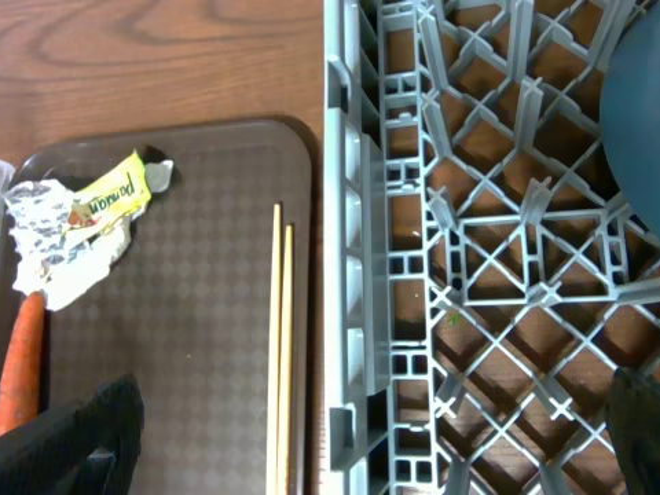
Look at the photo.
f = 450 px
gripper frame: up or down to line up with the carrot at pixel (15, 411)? down
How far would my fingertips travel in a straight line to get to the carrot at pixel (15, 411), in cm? 40.7
